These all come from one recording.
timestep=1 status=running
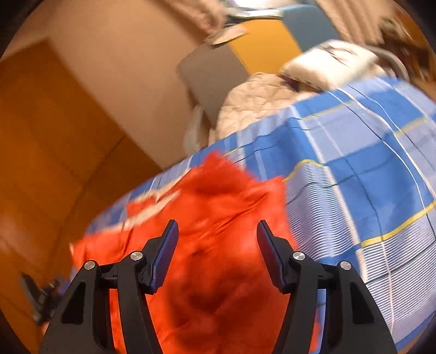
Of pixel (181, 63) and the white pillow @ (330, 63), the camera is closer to the white pillow @ (330, 63).
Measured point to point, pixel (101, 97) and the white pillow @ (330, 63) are 188.1 centimeters apart.
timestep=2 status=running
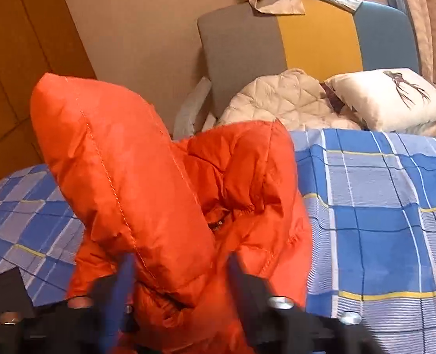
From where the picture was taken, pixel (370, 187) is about 37.1 centimeters away.
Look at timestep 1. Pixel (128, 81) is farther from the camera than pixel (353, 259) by 103.9 centimeters.
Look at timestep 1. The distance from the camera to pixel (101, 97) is 125.2 centimeters.
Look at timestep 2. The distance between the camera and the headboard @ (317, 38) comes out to 90.1 centimeters.
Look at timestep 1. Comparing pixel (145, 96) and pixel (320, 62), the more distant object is pixel (145, 96).
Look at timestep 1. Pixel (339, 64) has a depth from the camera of 43.7 centimeters.
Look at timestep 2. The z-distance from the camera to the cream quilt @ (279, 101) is 89.5 centimeters.
